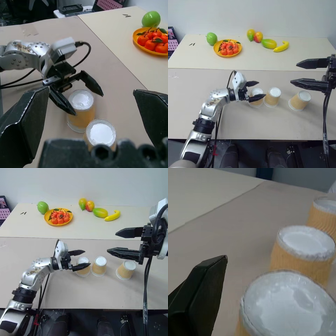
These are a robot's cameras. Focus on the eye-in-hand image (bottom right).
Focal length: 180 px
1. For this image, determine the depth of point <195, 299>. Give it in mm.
65 millimetres
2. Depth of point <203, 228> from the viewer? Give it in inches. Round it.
13 inches
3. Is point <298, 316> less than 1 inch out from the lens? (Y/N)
N
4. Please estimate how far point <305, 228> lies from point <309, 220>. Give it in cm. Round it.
8 centimetres
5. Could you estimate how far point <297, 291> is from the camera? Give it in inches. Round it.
4 inches
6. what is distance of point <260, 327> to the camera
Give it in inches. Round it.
3 inches
